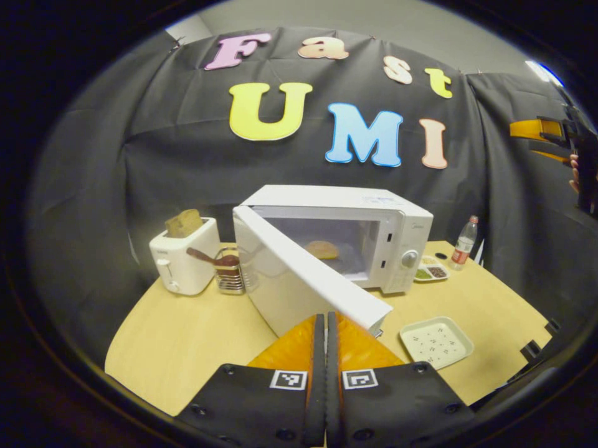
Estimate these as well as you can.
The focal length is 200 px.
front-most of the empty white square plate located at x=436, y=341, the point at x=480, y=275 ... The empty white square plate located at x=436, y=341.
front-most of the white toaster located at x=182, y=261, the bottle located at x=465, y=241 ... The white toaster.
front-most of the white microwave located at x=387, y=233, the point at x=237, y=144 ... The white microwave located at x=387, y=233.
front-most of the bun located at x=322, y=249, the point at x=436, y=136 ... The bun located at x=322, y=249.
